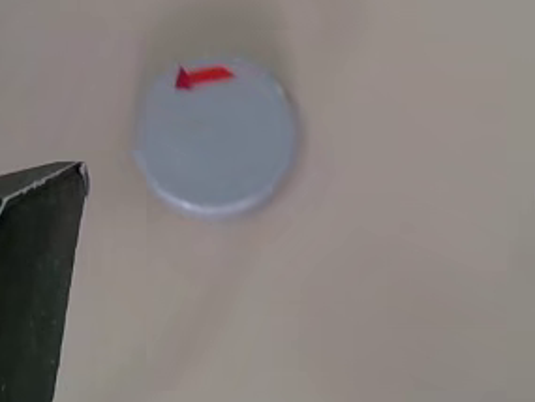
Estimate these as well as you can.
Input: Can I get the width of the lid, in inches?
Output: approximately 2.0 in
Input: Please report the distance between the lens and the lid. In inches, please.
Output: approximately 9.2 in
